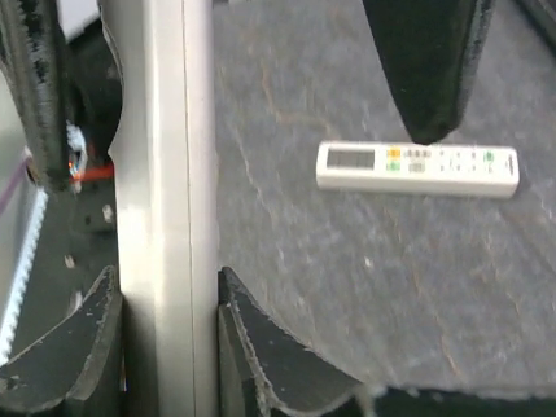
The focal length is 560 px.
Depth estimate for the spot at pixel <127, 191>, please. 11.6 centimetres
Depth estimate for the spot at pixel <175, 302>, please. 11.0 centimetres
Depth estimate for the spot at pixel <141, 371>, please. 11.3 centimetres
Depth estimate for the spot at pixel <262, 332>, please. 9.9 centimetres
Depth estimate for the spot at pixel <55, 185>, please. 9.9 centimetres
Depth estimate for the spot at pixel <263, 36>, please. 61.6 centimetres
